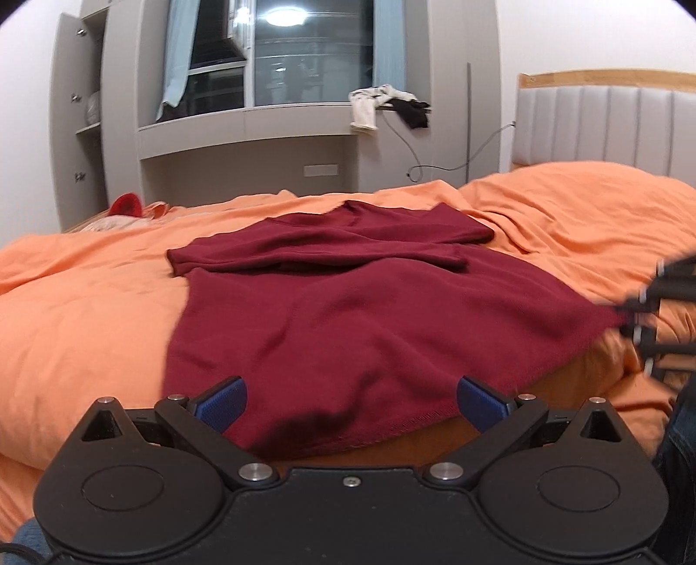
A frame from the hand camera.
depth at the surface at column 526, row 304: 0.230 m
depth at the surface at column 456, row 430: 0.203 m
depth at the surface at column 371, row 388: 0.191 m
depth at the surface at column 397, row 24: 1.782 m
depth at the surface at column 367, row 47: 2.181 m
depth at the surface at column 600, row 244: 0.450 m
